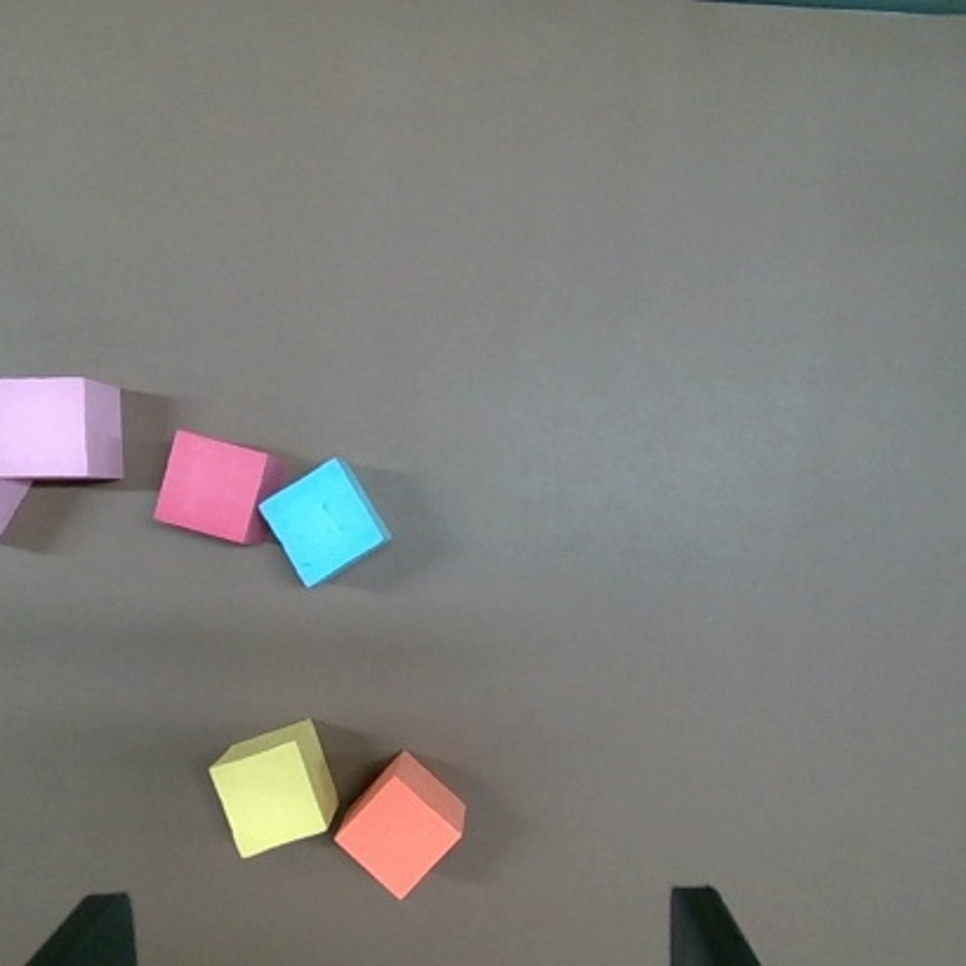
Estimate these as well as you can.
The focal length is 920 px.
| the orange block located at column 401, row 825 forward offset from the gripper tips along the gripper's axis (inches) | 15.8 |
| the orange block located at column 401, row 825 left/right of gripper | left |
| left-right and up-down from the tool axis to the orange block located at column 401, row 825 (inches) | 1.0 to the left and 5.9 down |
